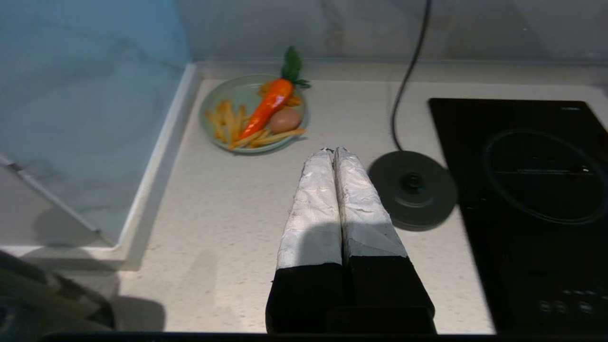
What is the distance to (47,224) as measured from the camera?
1.121 ft

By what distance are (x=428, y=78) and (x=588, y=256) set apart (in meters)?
0.399

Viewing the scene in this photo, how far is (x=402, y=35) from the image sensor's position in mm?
582

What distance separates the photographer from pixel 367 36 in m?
0.585

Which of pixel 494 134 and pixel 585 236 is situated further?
pixel 494 134

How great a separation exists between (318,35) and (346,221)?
0.569 m

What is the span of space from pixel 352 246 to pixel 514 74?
72.0 centimetres

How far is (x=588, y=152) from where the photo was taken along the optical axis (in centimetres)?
53.0

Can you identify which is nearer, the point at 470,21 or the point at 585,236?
the point at 585,236

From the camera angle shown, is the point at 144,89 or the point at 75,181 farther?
the point at 144,89

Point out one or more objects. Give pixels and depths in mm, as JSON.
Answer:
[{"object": "base disc", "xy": [413, 188], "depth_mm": 464}, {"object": "counter", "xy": [223, 214], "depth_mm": 469}]

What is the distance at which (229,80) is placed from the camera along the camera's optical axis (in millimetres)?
644

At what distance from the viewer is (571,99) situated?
610mm

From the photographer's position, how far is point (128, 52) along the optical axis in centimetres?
41.0

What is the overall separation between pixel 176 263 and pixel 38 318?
0.215 m

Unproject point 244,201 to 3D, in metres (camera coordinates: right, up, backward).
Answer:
(-0.093, -0.041, -0.482)

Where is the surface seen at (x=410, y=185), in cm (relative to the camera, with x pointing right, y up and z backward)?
(15.9, -1.5, -46.4)

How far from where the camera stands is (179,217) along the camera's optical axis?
0.466m
